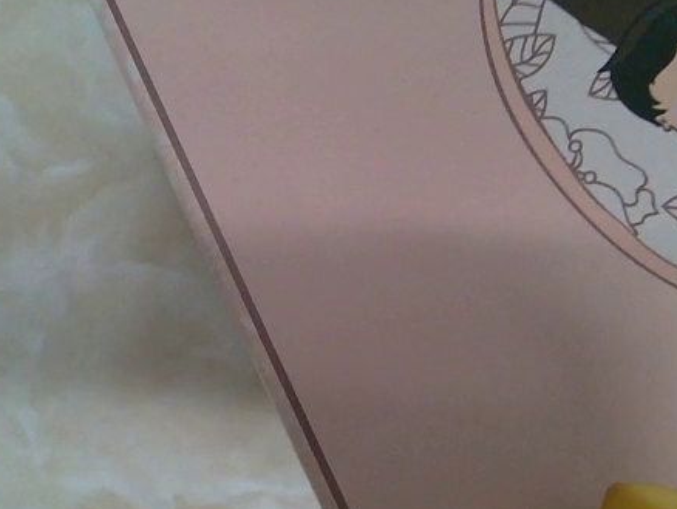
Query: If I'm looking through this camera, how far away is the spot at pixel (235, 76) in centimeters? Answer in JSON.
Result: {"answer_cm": 10.4}
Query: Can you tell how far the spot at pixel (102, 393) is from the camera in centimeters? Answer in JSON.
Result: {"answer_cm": 17.3}
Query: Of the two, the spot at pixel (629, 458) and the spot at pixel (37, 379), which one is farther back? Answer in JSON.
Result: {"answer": "spot at pixel (37, 379)"}
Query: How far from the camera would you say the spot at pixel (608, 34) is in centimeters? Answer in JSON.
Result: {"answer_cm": 11.5}
